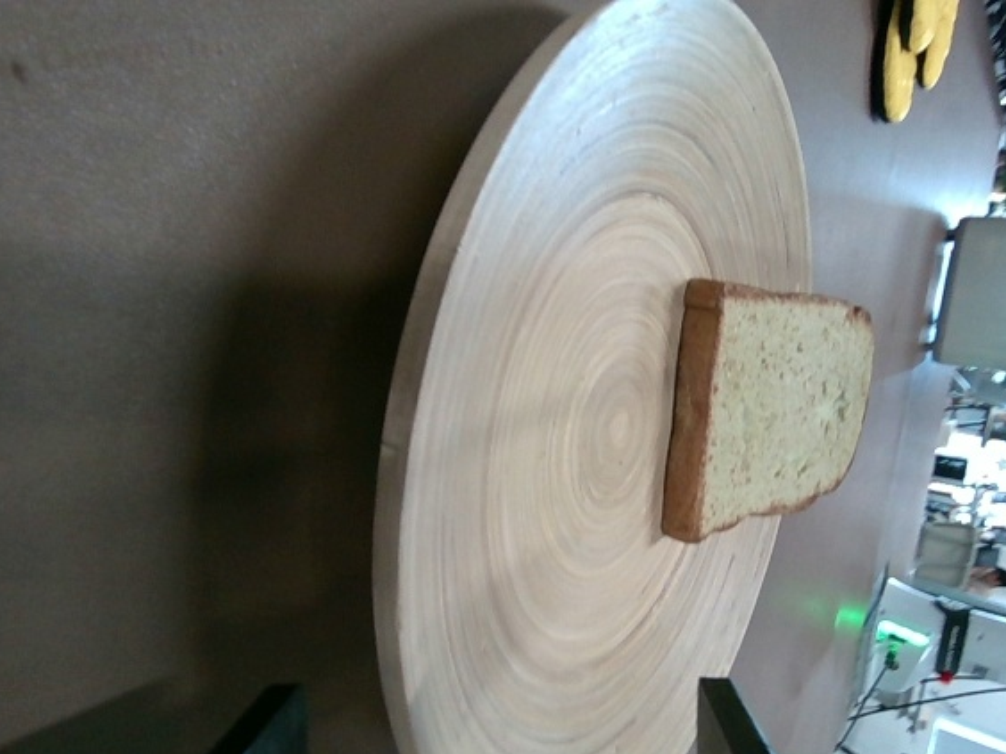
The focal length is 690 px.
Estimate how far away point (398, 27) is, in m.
0.167
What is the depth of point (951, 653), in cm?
116.1
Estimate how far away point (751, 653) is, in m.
0.570
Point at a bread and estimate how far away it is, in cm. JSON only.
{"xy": [775, 366], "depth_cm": 31.9}
